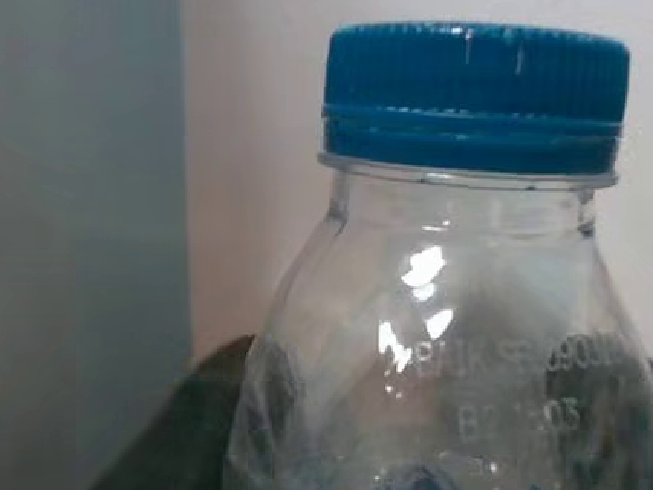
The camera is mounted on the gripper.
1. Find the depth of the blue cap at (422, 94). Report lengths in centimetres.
6.2 centimetres or so.
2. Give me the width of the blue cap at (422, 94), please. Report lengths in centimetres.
Looks like 1.4 centimetres.
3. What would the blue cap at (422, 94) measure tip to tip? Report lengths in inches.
Roughly 1.3 inches at its longest.
